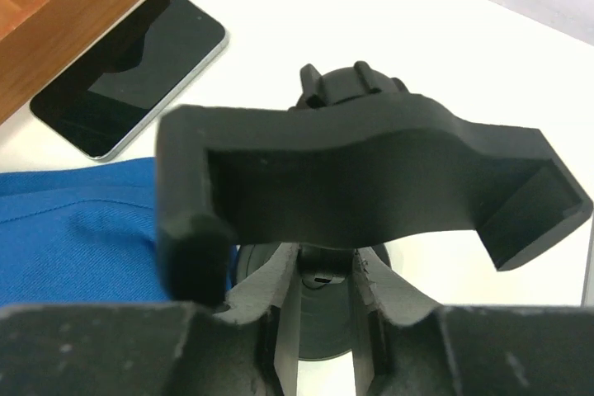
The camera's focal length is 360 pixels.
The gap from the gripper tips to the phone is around 0.222 metres.
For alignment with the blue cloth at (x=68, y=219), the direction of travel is left.
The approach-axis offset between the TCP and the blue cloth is 0.037 metres.
